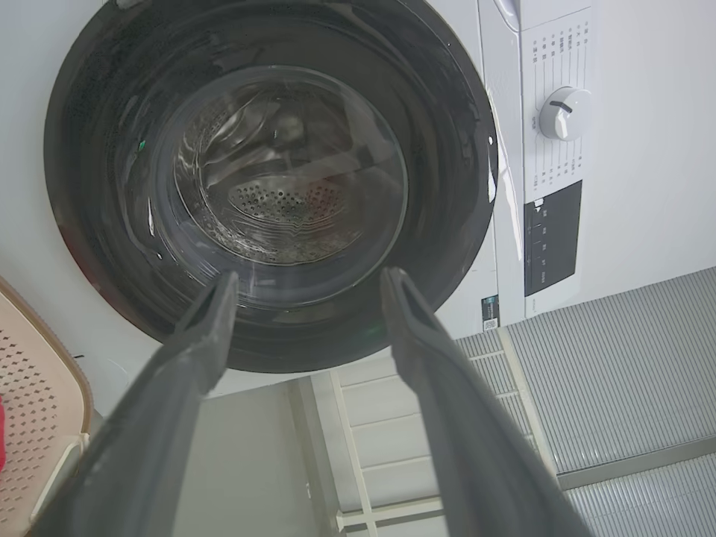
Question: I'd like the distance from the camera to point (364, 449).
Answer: 1964 mm

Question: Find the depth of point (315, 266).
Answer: 542 mm

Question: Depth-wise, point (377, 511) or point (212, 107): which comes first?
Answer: point (212, 107)

